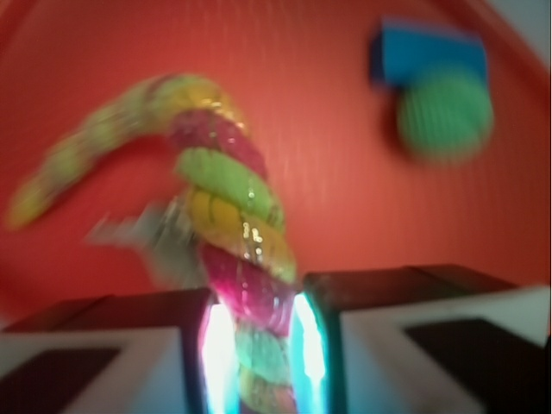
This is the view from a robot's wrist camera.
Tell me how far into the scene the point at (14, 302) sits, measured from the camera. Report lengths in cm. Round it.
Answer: Approx. 14 cm.
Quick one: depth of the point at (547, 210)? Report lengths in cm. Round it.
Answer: Approx. 15 cm.
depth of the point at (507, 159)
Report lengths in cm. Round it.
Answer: Approx. 14 cm.
